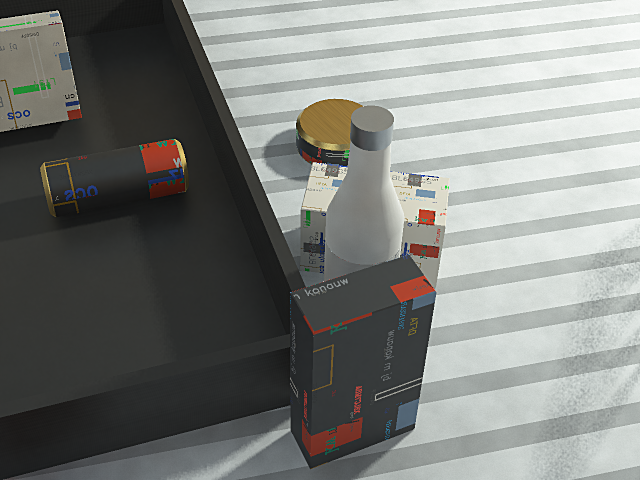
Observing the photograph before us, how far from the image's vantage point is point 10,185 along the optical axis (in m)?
0.938

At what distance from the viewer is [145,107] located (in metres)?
1.034

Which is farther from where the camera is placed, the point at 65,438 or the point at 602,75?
the point at 602,75

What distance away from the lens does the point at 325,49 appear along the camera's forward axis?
1.127 metres

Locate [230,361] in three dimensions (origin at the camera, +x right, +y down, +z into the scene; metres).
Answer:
(-0.066, 0.090, 0.697)

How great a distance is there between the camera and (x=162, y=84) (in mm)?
1065

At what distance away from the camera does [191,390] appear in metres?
0.705

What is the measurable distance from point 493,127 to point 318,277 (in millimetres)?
297

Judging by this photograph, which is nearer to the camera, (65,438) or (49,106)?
(65,438)

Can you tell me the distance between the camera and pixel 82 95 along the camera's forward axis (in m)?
1.047

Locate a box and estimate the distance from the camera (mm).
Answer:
(358, 358), 645 mm

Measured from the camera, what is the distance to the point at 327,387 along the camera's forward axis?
0.652m

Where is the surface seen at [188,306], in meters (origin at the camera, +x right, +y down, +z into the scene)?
(-0.116, 0.059, 0.829)

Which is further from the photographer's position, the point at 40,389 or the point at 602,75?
the point at 602,75

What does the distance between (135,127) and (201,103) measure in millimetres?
76

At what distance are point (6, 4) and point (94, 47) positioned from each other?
0.353 feet

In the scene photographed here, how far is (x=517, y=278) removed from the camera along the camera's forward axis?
0.866m

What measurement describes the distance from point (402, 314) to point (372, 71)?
1.728 feet
